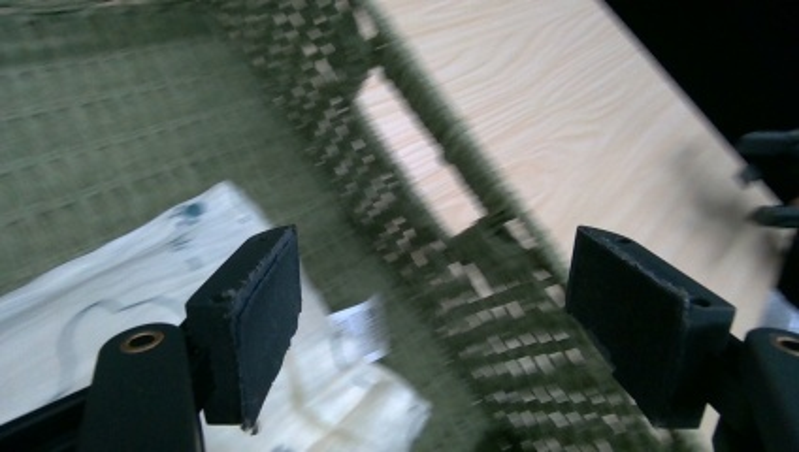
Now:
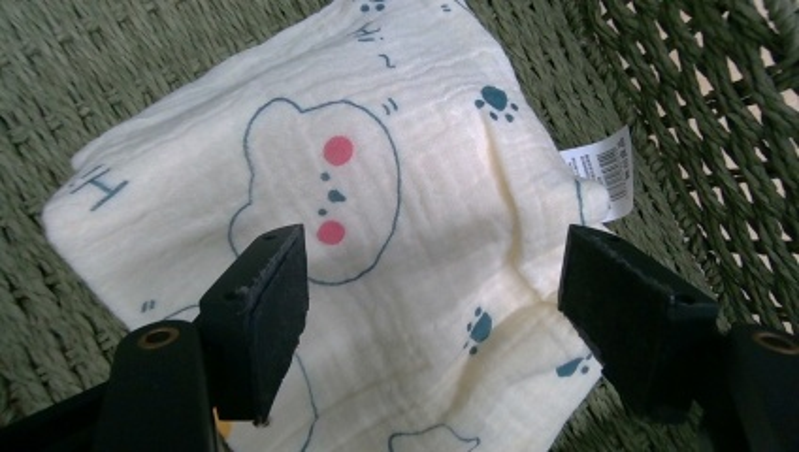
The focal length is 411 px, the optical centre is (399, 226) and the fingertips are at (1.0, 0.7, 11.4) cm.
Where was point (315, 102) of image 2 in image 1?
[130, 302]
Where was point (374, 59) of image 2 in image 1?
[183, 263]
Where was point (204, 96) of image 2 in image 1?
[26, 304]
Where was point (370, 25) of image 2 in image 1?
[183, 236]
